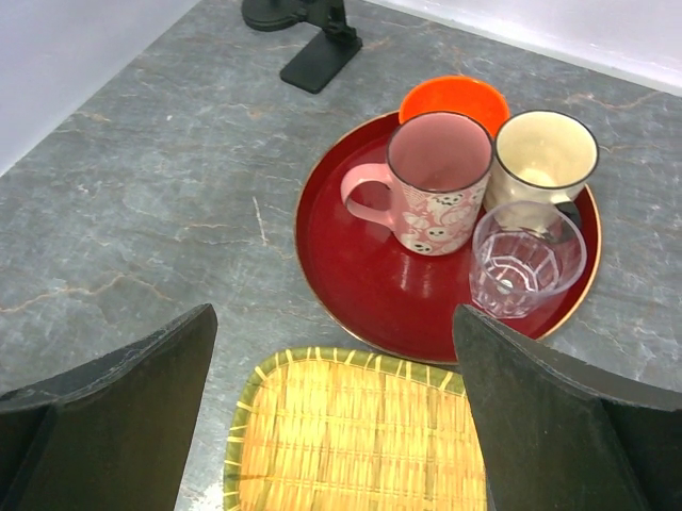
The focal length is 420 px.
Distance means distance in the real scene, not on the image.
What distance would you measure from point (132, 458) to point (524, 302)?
0.32m

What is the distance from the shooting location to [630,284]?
0.39m

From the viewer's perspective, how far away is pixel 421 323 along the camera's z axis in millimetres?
399

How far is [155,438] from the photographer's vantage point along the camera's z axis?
0.328 feet

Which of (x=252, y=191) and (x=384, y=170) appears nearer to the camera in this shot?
(x=384, y=170)

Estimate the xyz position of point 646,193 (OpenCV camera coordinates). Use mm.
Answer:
(322, -66, 432)

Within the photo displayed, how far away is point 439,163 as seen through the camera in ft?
1.24

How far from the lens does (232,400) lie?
0.40 meters

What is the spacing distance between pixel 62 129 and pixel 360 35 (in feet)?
1.49

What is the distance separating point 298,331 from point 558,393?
0.35 meters

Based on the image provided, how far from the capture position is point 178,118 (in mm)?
577

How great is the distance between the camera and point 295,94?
1.856ft

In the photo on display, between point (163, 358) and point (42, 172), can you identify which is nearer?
point (163, 358)

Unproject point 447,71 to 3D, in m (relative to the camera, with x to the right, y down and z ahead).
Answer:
(0.142, -0.244, 0.547)

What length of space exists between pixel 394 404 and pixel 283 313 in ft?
0.47

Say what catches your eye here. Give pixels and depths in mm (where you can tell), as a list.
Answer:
- glass (528, 256)
- bamboo tray (352, 447): 356 mm

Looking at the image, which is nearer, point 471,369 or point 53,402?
point 53,402

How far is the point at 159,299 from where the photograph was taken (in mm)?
454
